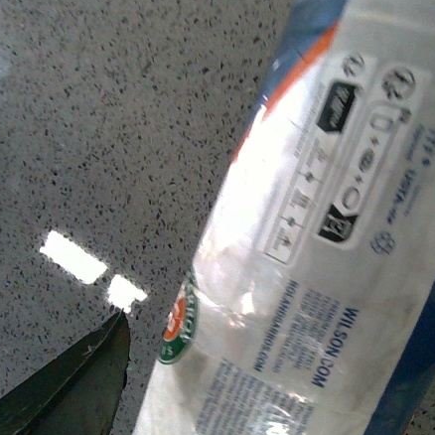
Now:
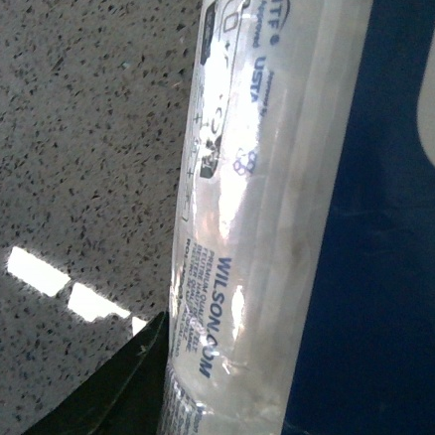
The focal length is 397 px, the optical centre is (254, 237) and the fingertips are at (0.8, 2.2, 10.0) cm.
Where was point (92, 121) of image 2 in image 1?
[173, 118]
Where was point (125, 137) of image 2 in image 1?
[202, 133]
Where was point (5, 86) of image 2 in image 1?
[98, 85]
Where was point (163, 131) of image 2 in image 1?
[235, 129]
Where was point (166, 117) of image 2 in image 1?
[239, 117]
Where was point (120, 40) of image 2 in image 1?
[202, 49]
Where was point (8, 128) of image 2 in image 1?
[98, 121]
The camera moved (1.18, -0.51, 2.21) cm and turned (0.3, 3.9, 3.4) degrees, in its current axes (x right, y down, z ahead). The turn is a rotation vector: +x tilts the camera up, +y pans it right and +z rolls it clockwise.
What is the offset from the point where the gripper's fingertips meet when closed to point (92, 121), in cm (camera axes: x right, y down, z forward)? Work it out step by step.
In image 1: (173, 118)
Lens distortion: small
Without the rotation = (173, 118) rotated by (-0.3, -3.9, -3.4) degrees = (138, 124)
Disparity in x = 138 - 92 = 46 px
Pixels from centre = 138 - 254 = -116 px
Depth = (focal length * move right - pixels from centre * move ahead) / disparity = (397 * 1.18 - (-116) * 2.21) / 46 = (468.46 - (-256.36)) / 46 = 724.82 / 46 = 15.8 cm
Right of the camera = (x - centre x) * depth / focal length = (92 - 254) * 15.8 / 397 = -6.4 cm
Down from the camera = (y - centre y) * depth / focal length = (121 - 237) * 15.8 / 397 = -4.6 cm
From the fingertips = (right, down, depth) - fingertips = (-6.4, -4.6, 15.8) - (0.8, 2.2, 10.0) = (-7.2, -6.8, 5.8) cm
Would closing now pinch that exact spot? no
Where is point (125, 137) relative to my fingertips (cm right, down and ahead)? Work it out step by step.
In image 1: (202, 133)
Lens distortion: small
Without the rotation = (202, 133) rotated by (-0.3, -3.9, -3.4) degrees = (168, 138)
Disparity in x = 168 - 125 = 43 px
Pixels from centre = 168 - 254 = -86 px
Depth = (focal length * move right - pixels from centre * move ahead) / disparity = (397 * 1.18 - (-86) * 2.21) / 43 = (468.46 - (-190.06)) / 43 = 658.52 / 43 = 15.3 cm
Right of the camera = (x - centre x) * depth / focal length = (125 - 254) * 15.3 / 397 = -5.0 cm
Down from the camera = (y - centre y) * depth / focal length = (137 - 237) * 15.3 / 397 = -3.9 cm
From the fingertips = (right, down, depth) - fingertips = (-5.0, -3.9, 15.3) - (0.8, 2.2, 10.0) = (-5.8, -6.1, 5.3) cm
Would closing now pinch that exact spot? no
